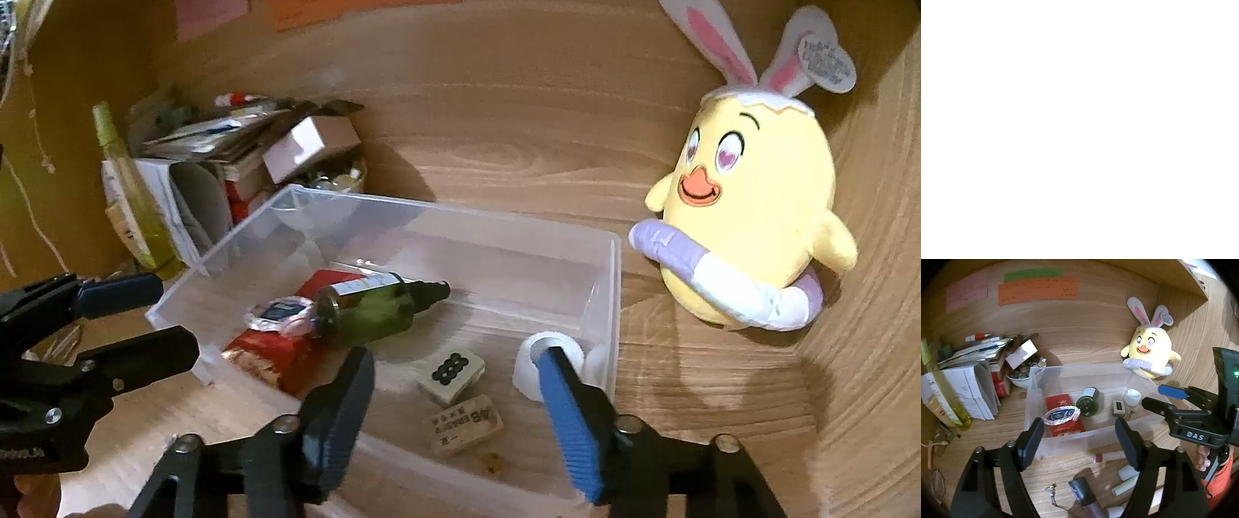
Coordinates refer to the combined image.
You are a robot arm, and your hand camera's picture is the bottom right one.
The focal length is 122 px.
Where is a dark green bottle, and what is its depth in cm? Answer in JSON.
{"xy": [1087, 401], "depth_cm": 21.4}
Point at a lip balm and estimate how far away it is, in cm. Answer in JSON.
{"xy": [1107, 456], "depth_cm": 17.3}
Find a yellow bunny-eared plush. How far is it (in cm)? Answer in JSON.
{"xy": [1149, 359], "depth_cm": 30.8}
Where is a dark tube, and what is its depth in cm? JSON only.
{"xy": [1083, 490], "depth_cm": 12.0}
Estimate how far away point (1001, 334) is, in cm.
25.0
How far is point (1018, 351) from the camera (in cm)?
23.6
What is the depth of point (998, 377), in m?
0.219
